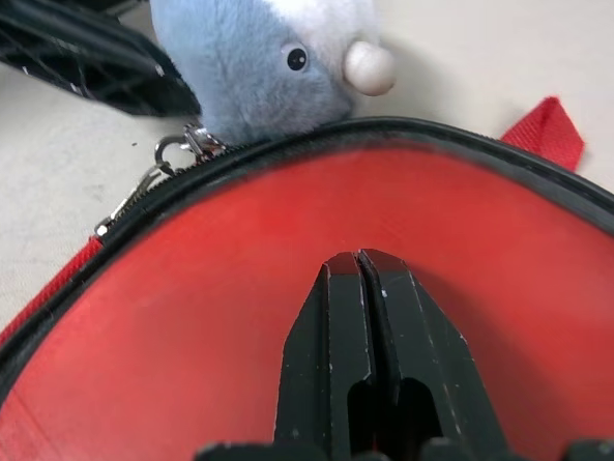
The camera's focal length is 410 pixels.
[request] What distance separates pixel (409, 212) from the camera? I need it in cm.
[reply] 11.1 cm
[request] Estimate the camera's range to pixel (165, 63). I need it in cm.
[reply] 12.0 cm
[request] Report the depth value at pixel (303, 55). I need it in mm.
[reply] 108 mm
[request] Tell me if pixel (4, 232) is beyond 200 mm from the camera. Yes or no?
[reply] No
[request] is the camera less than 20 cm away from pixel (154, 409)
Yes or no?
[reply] Yes
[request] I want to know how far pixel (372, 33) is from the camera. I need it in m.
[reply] 0.118 m
